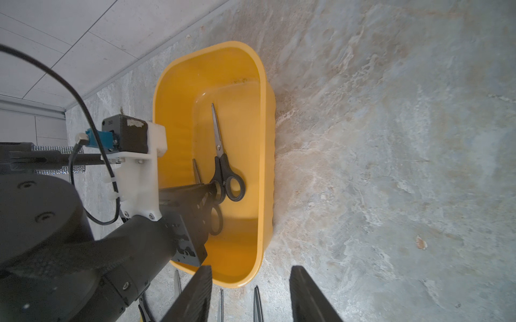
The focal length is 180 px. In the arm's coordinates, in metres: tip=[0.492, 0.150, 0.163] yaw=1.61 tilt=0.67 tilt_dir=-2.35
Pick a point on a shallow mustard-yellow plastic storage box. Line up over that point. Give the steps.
Shallow mustard-yellow plastic storage box: at (219, 75)
Where the gripper would land: (308, 215)
Offset right in the picture ~ -0.111 m
Offset up in the picture ~ 0.172 m
Picture right, in the arm's axes = (cos(yaw), sin(yaw)) = (cos(1.61), sin(1.61)) = (-0.039, 0.999)
Picture up, in the arm's axes = (-sin(yaw), cos(yaw)) = (-0.999, -0.039)
Move = offset right * picture right + offset up * picture up = -0.111 * (-0.039, 0.999) + 0.172 * (-0.999, -0.039) = (-0.167, -0.118) m
New position = tip + move = (0.492, 0.150) + (-0.167, -0.118) = (0.325, 0.032) m
Length of the move = sqrt((-0.167)**2 + (-0.118)**2) = 0.204 m
Lined up before the move (within 0.02 m)? 0.204 >= 0.02, so no
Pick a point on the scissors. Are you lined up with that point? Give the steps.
Scissors: at (224, 175)
Where the gripper would land: (308, 215)
Offset right in the picture ~ -0.113 m
Offset up in the picture ~ 0.044 m
Picture right, in the arm's axes = (cos(yaw), sin(yaw)) = (cos(1.61), sin(1.61)) = (-0.039, 0.999)
Picture up, in the arm's axes = (-sin(yaw), cos(yaw)) = (-0.999, -0.039)
Move = offset right * picture right + offset up * picture up = -0.113 * (-0.039, 0.999) + 0.044 * (-0.999, -0.039) = (-0.040, -0.115) m
New position = tip + move = (0.492, 0.150) + (-0.040, -0.115) = (0.452, 0.035) m
Length of the move = sqrt((-0.040)**2 + (-0.115)**2) = 0.122 m
Lined up (within 0.02 m)? 0.122 >= 0.02, so no
